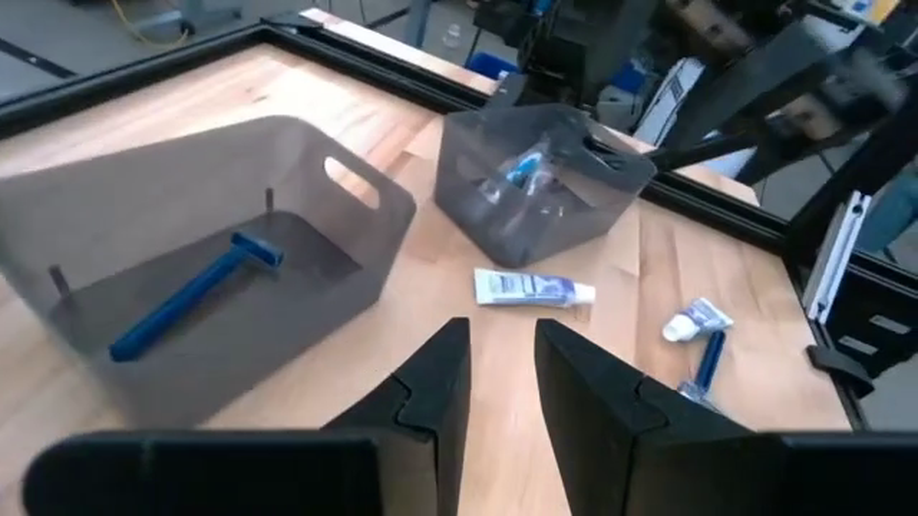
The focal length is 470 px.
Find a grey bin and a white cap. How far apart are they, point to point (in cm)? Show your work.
Grey bin: at (125, 217), depth ≈ 28.1 cm
White cap: at (680, 330), depth ≈ 39.2 cm
Offset across the image ≈ 40.0 cm
Depth offset = 39.2 − 28.1 = 11.1 cm
Straight-line distance = √(offset across the image² + depth offset²) = √(40.0² + 11.1²) = 41.5 cm
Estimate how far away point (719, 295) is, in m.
0.479
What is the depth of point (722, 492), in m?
0.041
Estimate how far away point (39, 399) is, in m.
0.234
